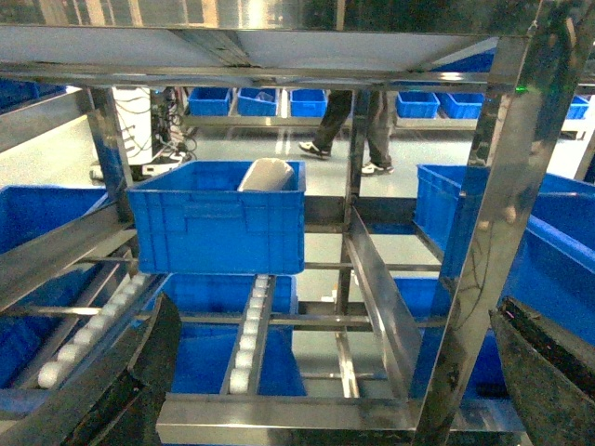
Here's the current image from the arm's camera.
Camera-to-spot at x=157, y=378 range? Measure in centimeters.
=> It's 8.5 cm away.
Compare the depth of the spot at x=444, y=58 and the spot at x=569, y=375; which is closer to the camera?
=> The spot at x=569, y=375, by the look of it.
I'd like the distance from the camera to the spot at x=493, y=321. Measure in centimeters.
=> 10.4 cm, roughly.
